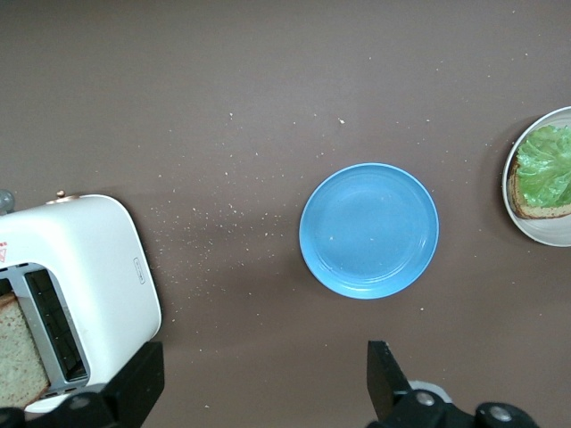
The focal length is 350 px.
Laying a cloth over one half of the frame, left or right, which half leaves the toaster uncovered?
Right.
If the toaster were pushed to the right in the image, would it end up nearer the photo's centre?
Yes.
